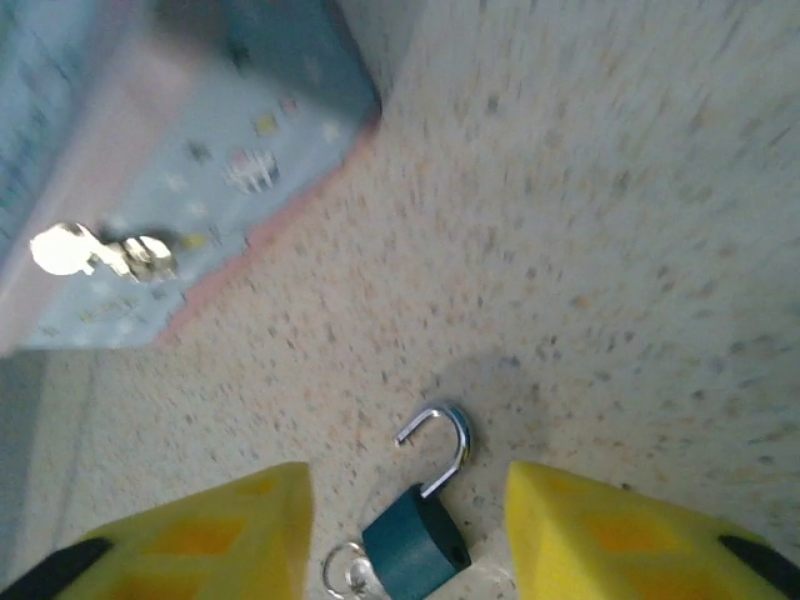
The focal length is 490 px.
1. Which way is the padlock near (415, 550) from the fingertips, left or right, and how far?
Right by 0.2 centimetres.
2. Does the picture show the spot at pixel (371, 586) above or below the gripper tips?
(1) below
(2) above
(1)
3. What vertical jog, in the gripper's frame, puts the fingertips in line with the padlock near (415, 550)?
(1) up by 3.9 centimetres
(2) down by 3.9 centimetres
(2)
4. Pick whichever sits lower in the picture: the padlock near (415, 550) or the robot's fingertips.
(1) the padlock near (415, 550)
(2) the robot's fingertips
(1)
